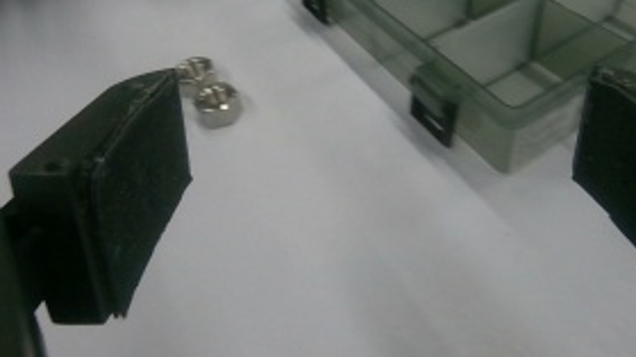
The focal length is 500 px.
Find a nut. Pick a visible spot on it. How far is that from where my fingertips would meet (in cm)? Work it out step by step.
Where the fingertips would meet: at (385, 137), depth ≈ 11.2 cm
Nut: at (219, 98), depth ≈ 24.9 cm
Forward = object depth - fingertip depth = 24.9 - 11.2 = 13.7 cm
Right of the fingertips ≈ -7.3 cm
Down from the fingertips ≈ -1.1 cm
Total distance = √(forward² + right² + down²) = √(13.7² + (-7.3)² + (-1.1)²) = 15.6 cm
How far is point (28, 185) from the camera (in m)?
0.065
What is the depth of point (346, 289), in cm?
17.9
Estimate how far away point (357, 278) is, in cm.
18.1
